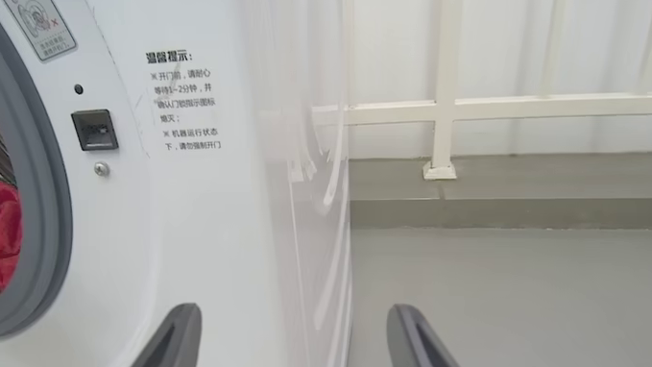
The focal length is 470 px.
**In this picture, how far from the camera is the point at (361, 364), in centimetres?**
72.3 centimetres.

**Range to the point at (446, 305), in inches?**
34.1 inches.

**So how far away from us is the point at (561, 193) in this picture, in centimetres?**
111.1 centimetres.

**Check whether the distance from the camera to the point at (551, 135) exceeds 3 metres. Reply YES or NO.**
NO.

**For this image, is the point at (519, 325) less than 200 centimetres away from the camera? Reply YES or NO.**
YES.

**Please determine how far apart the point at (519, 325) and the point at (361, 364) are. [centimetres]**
28.9 centimetres.

